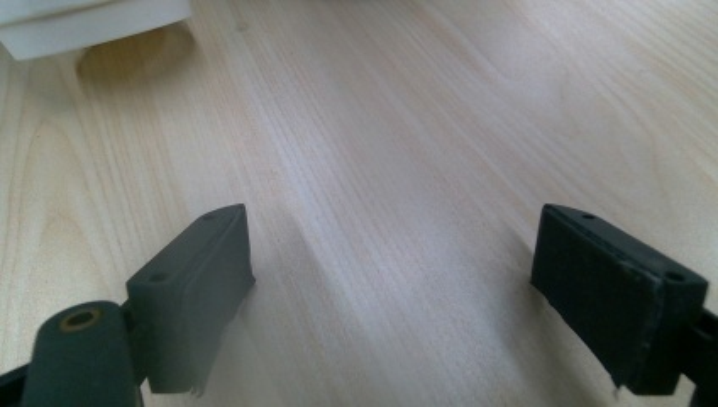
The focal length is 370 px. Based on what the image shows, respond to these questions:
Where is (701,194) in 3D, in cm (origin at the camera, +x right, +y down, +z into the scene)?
(10.8, -0.3, 11.4)

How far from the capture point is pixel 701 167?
119mm

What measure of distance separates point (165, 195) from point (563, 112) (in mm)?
138

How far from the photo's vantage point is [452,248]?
0.351 ft

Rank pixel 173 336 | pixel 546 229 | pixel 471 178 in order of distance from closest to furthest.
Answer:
pixel 173 336, pixel 546 229, pixel 471 178

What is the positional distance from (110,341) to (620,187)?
0.137 metres

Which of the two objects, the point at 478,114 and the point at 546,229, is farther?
the point at 478,114

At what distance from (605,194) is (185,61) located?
158mm

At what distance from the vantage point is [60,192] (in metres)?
0.117

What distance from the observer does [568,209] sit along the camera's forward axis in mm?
83

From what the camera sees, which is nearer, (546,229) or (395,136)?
(546,229)

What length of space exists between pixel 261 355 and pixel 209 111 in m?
0.087

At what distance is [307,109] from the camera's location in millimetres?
132

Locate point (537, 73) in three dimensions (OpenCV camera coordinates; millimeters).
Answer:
(68, -49, 139)

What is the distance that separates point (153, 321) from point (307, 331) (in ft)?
0.149

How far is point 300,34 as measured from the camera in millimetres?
151

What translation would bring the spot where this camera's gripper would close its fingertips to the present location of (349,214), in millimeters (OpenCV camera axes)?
(-11, -5, 0)

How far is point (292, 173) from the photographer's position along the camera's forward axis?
0.393ft

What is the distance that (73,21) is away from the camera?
4.54 inches

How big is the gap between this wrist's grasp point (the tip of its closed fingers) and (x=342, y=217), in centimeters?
1.4

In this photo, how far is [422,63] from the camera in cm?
14.2

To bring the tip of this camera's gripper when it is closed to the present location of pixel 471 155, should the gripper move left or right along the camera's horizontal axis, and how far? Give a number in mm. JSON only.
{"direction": "right", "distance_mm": 29}

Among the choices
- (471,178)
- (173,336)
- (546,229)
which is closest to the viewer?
(173,336)

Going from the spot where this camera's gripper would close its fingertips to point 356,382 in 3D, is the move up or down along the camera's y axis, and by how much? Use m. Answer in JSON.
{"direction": "down", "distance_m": 0.036}

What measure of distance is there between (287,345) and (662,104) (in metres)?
0.151

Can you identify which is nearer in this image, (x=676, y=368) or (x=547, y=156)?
(x=676, y=368)

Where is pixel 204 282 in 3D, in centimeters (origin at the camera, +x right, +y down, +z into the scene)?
(-2.8, 1.4, 6.7)
